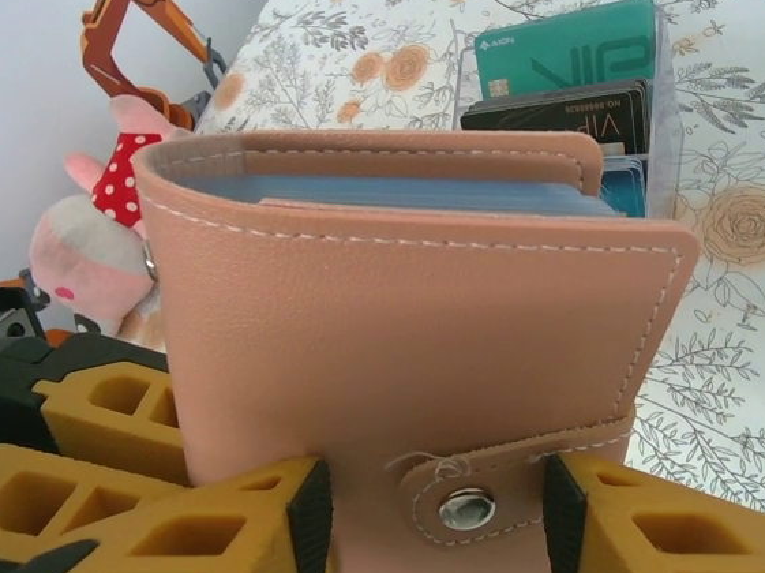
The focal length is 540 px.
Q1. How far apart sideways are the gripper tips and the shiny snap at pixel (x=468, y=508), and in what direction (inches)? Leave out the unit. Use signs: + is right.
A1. 0.2

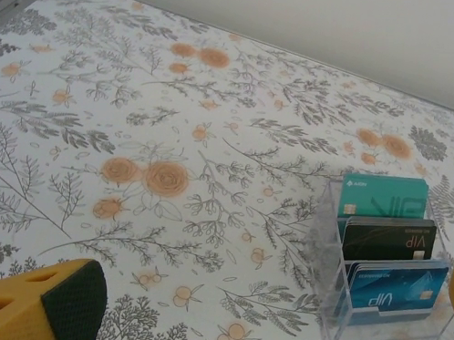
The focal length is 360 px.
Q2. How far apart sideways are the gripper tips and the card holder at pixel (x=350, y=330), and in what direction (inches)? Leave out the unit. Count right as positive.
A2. 2.4

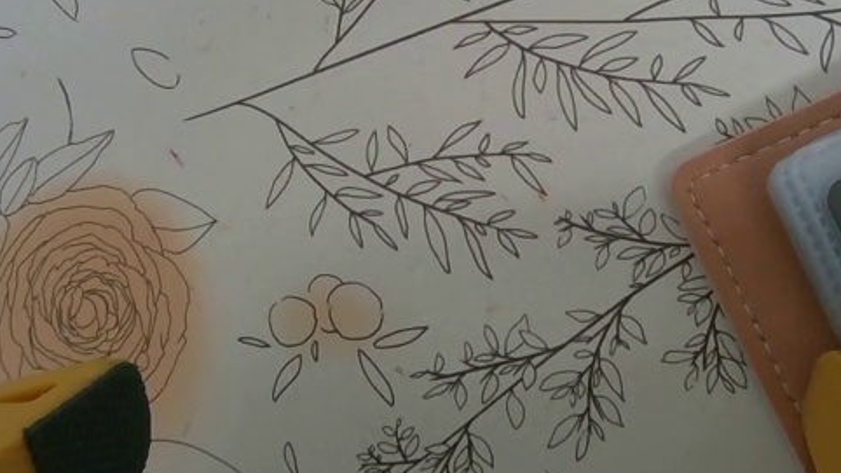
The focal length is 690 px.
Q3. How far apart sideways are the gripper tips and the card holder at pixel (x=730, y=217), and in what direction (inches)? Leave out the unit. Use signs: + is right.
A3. 1.5

